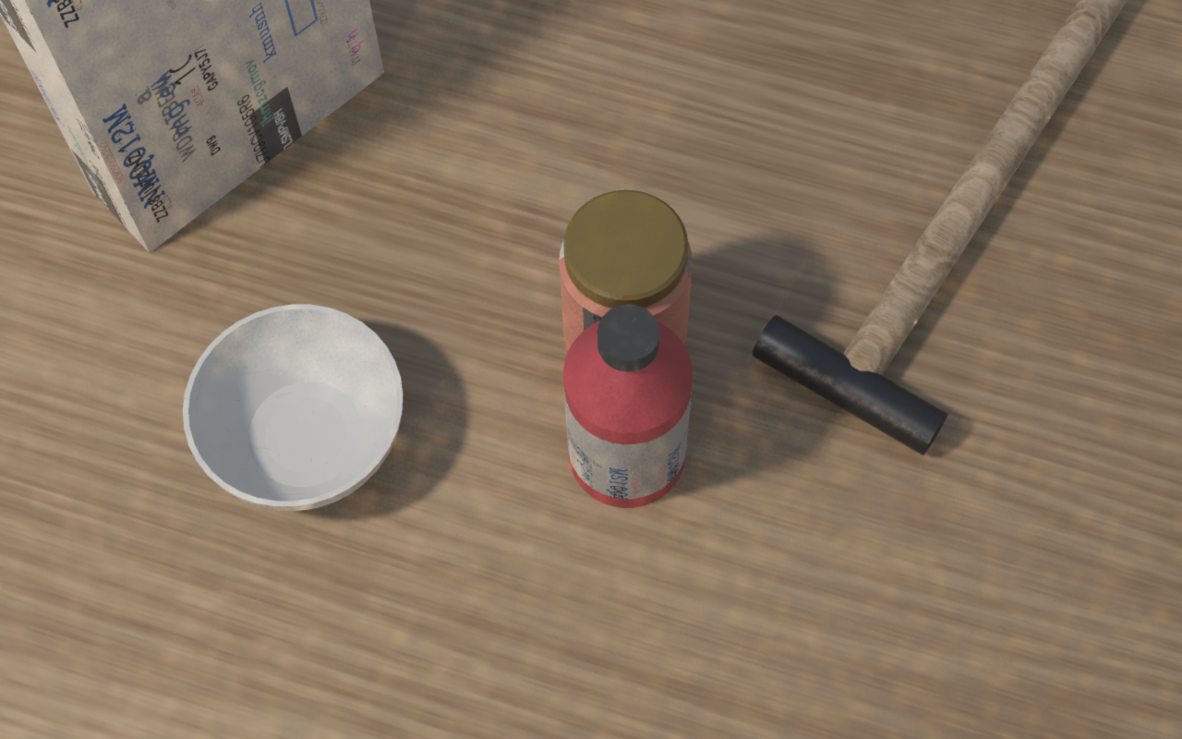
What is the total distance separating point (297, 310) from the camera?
1019 mm

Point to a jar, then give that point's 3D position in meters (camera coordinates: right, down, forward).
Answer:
(624, 262), at (0.017, -0.055, 0.949)

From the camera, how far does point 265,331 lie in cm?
102.8

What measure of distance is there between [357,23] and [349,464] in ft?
0.85

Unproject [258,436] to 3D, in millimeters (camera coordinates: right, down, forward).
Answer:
(-186, 37, 1035)

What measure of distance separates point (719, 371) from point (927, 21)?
272mm

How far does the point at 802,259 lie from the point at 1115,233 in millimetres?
184

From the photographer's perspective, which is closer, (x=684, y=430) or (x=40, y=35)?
(x=40, y=35)

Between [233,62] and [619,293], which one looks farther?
[233,62]

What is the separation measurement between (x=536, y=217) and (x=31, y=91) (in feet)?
1.06

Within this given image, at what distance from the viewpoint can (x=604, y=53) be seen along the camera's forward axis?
114.1cm

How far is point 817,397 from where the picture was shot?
3.428ft

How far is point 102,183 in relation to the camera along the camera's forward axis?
3.439ft

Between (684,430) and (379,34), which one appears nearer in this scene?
(684,430)

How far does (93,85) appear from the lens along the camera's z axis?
37.01 inches

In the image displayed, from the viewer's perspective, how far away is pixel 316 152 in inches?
43.90

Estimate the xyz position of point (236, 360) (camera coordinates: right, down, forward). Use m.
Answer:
(-0.196, -0.005, 1.029)

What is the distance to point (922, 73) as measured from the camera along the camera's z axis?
1132mm

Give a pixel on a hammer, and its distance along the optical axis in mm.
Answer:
(935,253), 1053 mm
